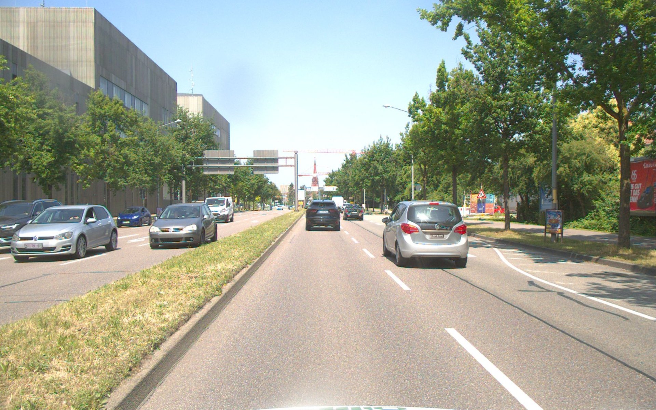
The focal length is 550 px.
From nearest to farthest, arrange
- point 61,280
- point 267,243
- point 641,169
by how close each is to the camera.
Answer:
point 61,280 → point 267,243 → point 641,169

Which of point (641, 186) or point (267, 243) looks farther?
point (641, 186)

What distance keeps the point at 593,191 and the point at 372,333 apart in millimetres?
31787

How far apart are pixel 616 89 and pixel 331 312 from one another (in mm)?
12712

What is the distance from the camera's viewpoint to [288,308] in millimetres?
8111

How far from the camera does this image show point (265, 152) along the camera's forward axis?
239ft

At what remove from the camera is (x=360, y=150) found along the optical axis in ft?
246

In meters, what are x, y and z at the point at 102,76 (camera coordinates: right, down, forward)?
(-25.93, -13.41, 61.91)

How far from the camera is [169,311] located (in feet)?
21.4

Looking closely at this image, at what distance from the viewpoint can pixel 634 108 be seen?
45.0ft

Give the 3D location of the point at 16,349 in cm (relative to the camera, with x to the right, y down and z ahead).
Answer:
(-273, 121, 475)

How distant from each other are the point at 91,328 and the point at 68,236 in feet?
35.4

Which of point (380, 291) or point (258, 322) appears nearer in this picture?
point (258, 322)

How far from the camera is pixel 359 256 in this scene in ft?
52.6

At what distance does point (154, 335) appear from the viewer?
529cm

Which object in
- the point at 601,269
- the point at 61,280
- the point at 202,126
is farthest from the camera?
the point at 202,126

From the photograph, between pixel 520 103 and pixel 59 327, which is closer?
pixel 59 327

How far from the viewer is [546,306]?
27.4ft

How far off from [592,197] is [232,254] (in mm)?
28262

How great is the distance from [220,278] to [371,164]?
63687 mm

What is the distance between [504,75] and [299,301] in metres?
19.6

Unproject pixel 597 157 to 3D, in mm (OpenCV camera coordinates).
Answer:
(16054, -2572, 33480)

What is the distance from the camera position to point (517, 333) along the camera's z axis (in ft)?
21.5
